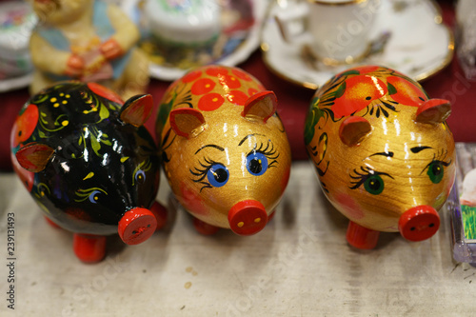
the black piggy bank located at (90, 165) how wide Something like 7.9 cm.
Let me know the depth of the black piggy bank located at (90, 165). The depth is 43.3 cm.
